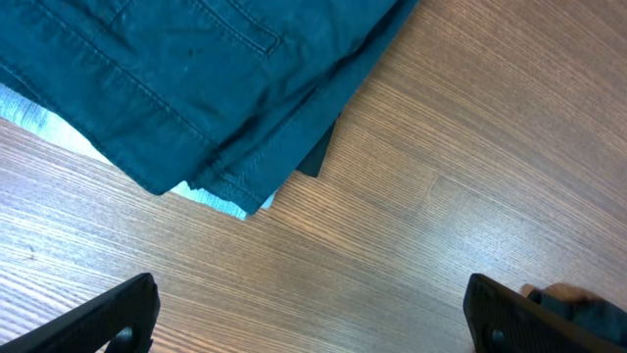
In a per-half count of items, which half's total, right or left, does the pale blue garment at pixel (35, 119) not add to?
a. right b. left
a.
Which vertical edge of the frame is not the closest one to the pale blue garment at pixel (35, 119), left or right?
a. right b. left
a.
